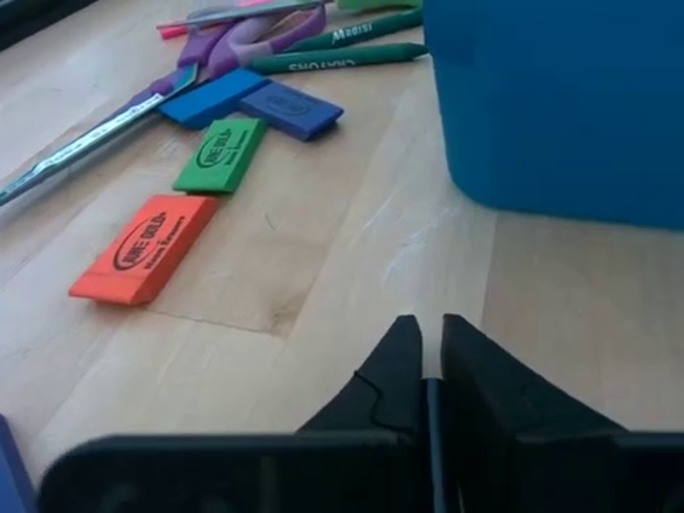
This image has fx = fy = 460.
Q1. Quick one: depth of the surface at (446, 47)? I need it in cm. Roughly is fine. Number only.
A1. 11

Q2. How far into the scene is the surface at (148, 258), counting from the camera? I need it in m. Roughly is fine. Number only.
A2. 0.16

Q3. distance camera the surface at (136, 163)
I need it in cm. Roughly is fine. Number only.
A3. 22

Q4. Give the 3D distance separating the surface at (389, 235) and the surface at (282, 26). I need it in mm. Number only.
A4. 168

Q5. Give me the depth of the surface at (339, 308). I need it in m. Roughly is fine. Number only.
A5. 0.14

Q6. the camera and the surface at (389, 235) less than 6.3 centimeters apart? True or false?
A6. false

